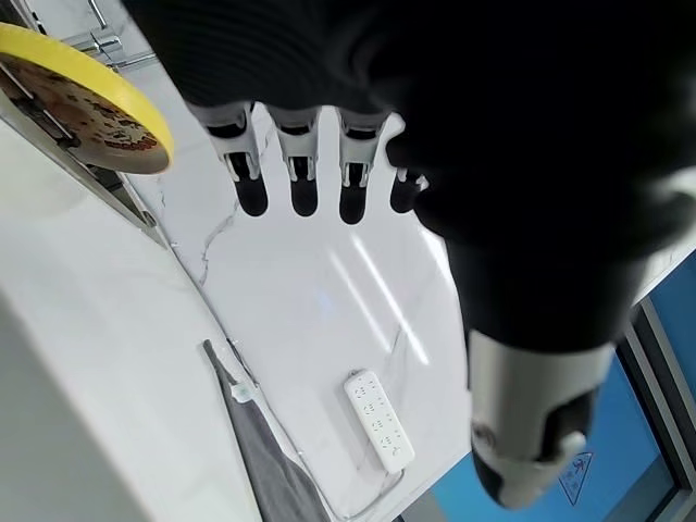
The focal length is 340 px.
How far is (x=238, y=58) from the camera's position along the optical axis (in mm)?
69

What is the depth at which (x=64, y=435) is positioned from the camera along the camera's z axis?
108mm

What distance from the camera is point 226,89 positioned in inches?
3.12

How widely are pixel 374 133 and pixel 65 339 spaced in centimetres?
13.1

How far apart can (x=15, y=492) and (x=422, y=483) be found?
794 millimetres

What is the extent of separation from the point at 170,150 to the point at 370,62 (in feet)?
1.269

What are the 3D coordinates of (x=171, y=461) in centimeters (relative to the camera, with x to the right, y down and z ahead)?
(-7.1, 7.0, 13.2)

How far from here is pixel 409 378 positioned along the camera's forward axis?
0.761 metres

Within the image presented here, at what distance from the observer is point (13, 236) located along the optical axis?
113 millimetres

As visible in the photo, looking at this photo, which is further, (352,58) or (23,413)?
(23,413)

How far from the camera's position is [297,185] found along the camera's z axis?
0.160 meters

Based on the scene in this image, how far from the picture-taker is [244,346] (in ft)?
2.153

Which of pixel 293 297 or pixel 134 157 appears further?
pixel 293 297

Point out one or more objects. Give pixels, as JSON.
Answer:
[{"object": "power strip", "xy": [382, 419]}]

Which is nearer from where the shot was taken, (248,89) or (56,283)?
(248,89)

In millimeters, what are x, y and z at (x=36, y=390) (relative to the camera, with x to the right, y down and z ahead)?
(-100, 34, 106)

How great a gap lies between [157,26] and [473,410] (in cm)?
10.8

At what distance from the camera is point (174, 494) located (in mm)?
121
